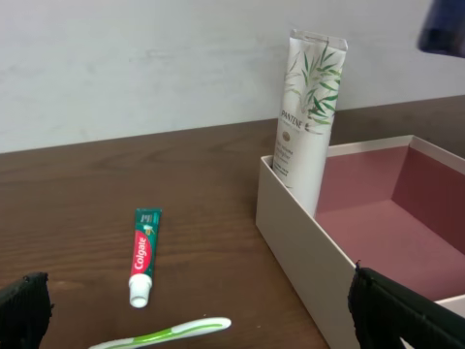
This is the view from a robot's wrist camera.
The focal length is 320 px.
Query: Suppose the photo fades out column by column, beginning on the right. Is the tube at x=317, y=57 gone before the middle of the picture?
Result: yes
Query: Does the tube come before or after the image centre in a right-to-left scan?
Result: before
